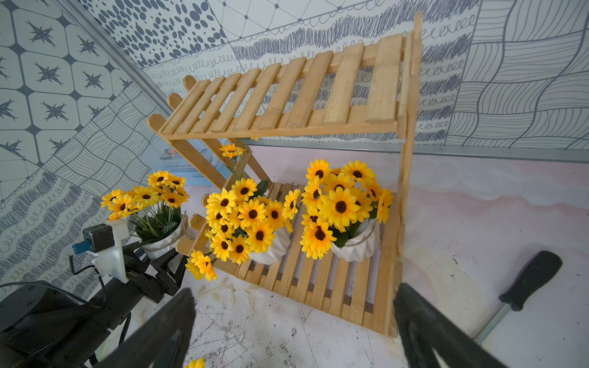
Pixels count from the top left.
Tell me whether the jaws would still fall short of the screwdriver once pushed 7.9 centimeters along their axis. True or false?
True.
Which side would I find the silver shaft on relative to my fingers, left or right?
To line up with the silver shaft, the gripper must shift right.
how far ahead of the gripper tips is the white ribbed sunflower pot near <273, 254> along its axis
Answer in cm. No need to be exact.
For the fingertips to be even with the white ribbed sunflower pot near <273, 254>, the arm must advance 21 centimeters.
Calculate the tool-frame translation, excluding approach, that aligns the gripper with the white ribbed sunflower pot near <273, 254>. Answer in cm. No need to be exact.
In gripper coordinates, pointing the fingers straight at the white ribbed sunflower pot near <273, 254> calls for a shift of 3 centimeters to the left and 18 centimeters down.
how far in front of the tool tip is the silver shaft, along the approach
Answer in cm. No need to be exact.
To be level with the silver shaft, the gripper must still advance 10 centimeters.
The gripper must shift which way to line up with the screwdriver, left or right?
The side of the gripper that the screwdriver is on is the right.
